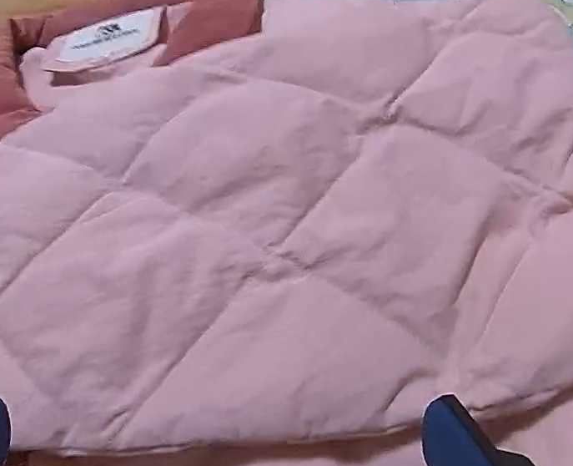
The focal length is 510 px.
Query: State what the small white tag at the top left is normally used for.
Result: Showing the brand
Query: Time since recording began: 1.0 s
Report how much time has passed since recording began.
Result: 1.0 s have passed since recording began.
Query: For this image, determine the depth of the pink quilted jacket seen at (221, 228). In cm, please.
Result: 17.1cm
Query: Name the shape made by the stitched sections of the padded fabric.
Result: Diamonds
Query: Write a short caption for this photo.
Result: Quilted fabric item laid out flat
Query: Compute the depth of the surface at (215, 169) in camera coordinates. In cm, please.
Result: 18.4cm
